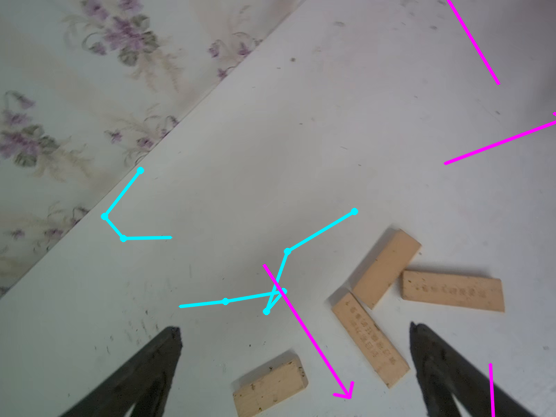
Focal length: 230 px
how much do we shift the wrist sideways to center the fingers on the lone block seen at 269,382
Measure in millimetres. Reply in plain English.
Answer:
28 millimetres to the left to line up with the lone block seen at 269,382.
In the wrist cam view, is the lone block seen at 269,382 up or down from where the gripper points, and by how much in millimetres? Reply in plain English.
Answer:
The lone block seen at 269,382 is 158 millimetres down.
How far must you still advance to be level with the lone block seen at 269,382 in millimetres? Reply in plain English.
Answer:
Roughly 68 millimetres.
